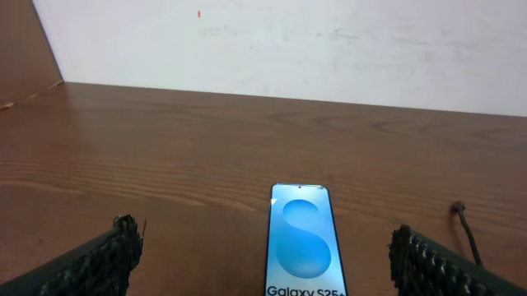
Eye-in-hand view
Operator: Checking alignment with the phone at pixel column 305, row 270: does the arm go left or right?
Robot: right
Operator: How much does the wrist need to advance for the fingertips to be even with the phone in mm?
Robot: approx. 104 millimeters
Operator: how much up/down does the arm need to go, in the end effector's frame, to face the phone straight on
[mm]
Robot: down by 142 millimeters
